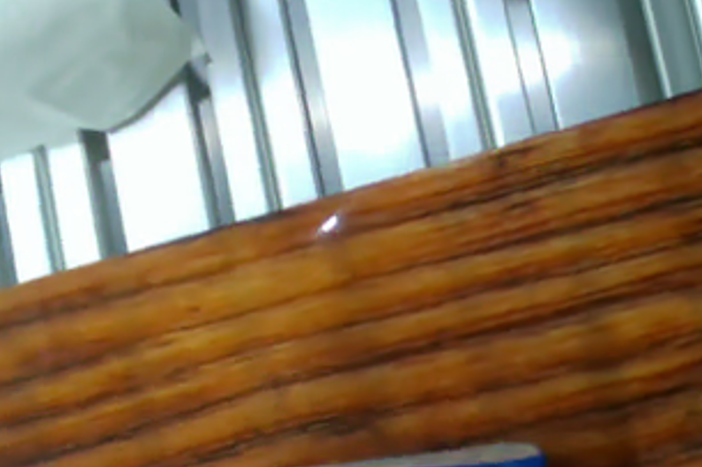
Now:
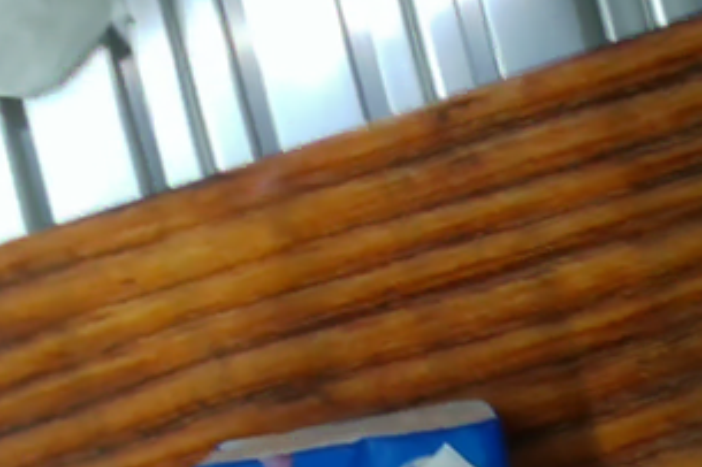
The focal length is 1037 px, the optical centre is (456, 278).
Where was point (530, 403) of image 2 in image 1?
[578, 448]
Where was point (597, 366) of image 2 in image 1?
[645, 415]
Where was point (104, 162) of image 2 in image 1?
[177, 195]
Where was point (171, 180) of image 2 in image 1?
[239, 215]
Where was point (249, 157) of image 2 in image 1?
[313, 195]
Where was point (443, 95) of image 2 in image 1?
[501, 144]
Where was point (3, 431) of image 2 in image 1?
[64, 449]
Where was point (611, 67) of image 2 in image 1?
[666, 122]
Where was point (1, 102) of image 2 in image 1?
[84, 135]
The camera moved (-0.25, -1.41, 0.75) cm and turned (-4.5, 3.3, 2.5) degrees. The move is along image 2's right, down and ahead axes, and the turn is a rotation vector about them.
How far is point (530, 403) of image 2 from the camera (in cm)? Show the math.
Match in image 1: (578, 448)
Lens distortion: small
With the camera's turn undone = (578, 448) rotated by (4.5, -3.3, -2.5) degrees = (522, 361)
Shift in y = 361 − 403 = -42 px
Pixels from centre = 361 − 278 = 83 px
Depth = (focal length × move down − pixels from centre × move ahead) / shift = (1037 × (-1.41) − 83 × 0.75) / (-42) = (-1462.17 − 62.25) / (-42) = -1524.42 / (-42) = 36.3 cm
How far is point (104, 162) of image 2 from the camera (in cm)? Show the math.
Match in image 1: (177, 195)
Lens distortion: small
With the camera's turn undone = (177, 195) rotated by (4.5, -3.3, -2.5) degrees = (104, 124)
Shift in y = 124 − 162 = -38 px
Pixels from centre = 124 − 278 = -154 px
Depth = (focal length × move down − pixels from centre × move ahead) / shift = (1037 × (-1.41) − (-154) × 0.75) / (-38) = (-1462.17 − (-115.5)) / (-38) = -1346.67 / (-38) = 35.4 cm
